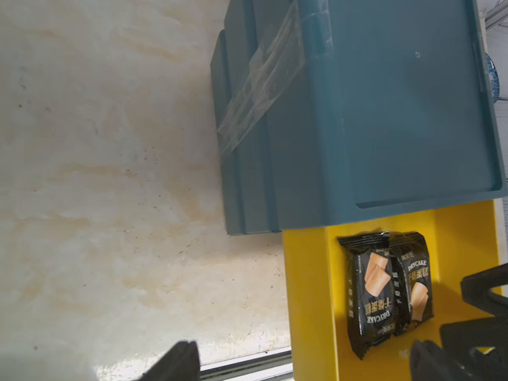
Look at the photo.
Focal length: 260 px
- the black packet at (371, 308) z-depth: 20.6 cm.
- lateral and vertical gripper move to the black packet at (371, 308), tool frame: Right 6.1 cm and down 8.1 cm.
